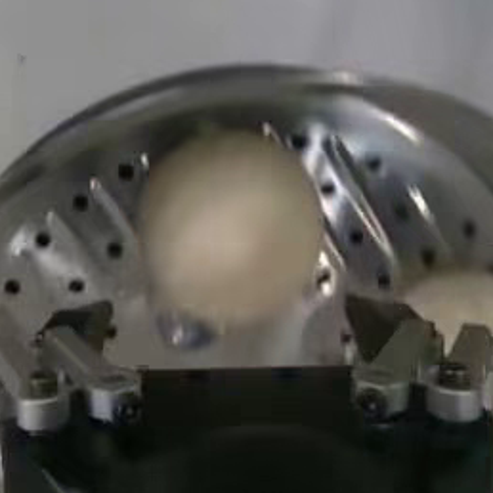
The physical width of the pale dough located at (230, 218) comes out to 68 mm.
